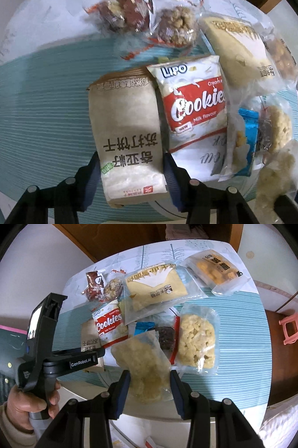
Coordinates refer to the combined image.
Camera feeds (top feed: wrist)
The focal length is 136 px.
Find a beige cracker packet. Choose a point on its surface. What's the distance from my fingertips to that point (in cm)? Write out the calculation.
Where the fingertips would meet: at (130, 156), depth ≈ 13.1 cm
Beige cracker packet: at (129, 135), depth ≈ 9.6 cm
Forward = object depth - fingertip depth = 9.6 - 13.1 = -3.5 cm
Right of the fingertips ≈ 0.0 cm
Down from the fingertips ≈ -2.5 cm
Straight-line distance = √(forward² + right² + down²) = √((-3.5)² + 0.0² + (-2.5)²) = 4.3 cm
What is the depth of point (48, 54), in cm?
12.7
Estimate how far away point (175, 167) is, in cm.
8.5
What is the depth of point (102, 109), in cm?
9.5
